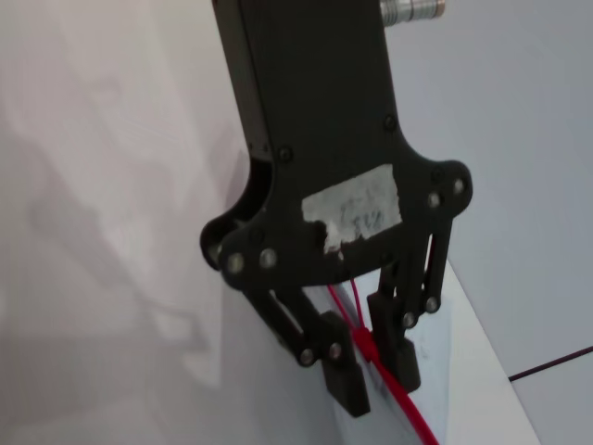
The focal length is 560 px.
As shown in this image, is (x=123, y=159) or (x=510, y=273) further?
(x=510, y=273)

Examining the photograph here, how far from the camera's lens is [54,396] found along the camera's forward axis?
0.249 m

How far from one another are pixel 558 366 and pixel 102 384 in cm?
33.7

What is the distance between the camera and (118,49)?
1.219 ft

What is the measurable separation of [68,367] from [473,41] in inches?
16.24

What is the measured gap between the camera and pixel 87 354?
10.46 inches

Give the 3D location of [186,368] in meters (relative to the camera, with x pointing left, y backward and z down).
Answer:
(0.060, -0.291, 0.075)

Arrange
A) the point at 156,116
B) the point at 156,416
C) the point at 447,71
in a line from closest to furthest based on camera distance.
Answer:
the point at 156,416, the point at 156,116, the point at 447,71

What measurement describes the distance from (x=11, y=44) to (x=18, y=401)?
0.203m

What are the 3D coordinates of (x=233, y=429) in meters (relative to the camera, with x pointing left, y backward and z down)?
(0.036, -0.290, 0.106)

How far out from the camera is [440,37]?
1.693ft

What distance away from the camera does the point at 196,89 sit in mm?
398

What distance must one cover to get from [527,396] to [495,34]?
298mm

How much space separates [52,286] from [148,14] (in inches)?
8.87

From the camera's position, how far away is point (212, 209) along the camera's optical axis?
353 mm

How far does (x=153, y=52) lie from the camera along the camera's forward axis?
39.0cm

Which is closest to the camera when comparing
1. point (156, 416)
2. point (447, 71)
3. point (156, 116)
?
point (156, 416)

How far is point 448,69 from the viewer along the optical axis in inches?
19.99

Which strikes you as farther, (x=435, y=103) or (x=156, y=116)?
(x=435, y=103)

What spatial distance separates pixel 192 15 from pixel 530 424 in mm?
409

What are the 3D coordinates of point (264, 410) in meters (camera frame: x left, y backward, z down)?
(0.021, -0.306, 0.101)

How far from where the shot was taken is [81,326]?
0.886ft

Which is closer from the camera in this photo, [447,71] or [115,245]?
[115,245]
